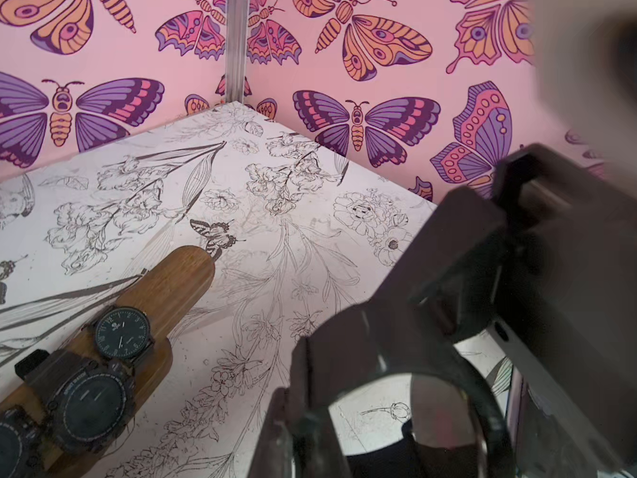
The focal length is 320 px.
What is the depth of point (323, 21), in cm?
63.1
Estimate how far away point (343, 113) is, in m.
0.695
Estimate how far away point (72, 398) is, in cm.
20.9
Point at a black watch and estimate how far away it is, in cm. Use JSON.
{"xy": [84, 391], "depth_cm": 21.5}
